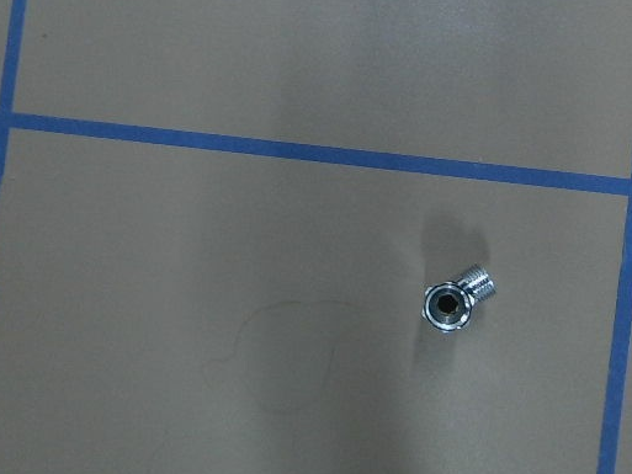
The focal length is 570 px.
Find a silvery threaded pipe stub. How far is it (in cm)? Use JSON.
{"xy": [449, 304], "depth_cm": 30.2}
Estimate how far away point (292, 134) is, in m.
0.35
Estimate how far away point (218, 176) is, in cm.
35.7
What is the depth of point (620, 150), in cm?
33.5
